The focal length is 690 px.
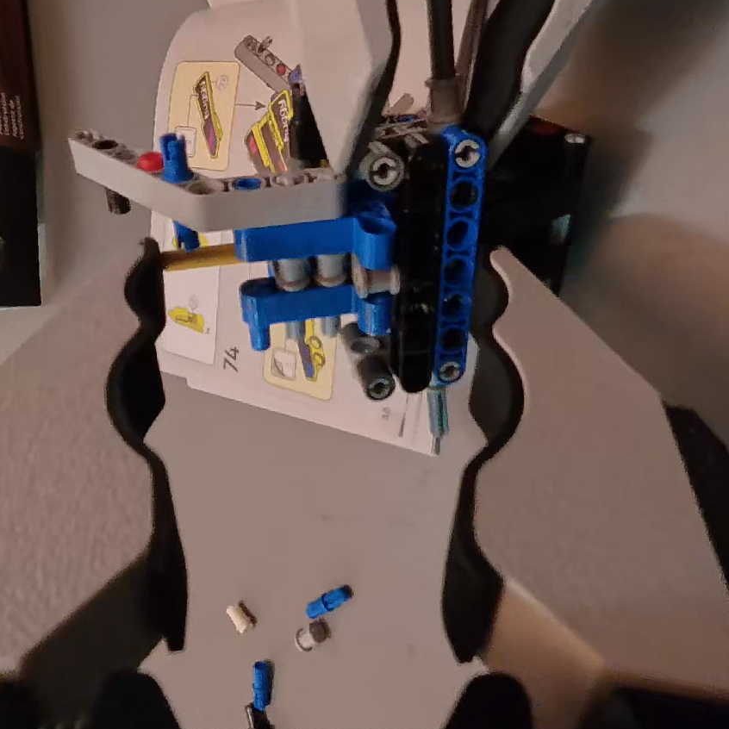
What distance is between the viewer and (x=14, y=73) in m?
0.288

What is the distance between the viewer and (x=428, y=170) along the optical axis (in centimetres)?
13.0

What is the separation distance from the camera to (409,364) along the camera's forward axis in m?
0.152

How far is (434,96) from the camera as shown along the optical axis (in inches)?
5.22

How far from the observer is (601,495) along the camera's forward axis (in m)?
0.082
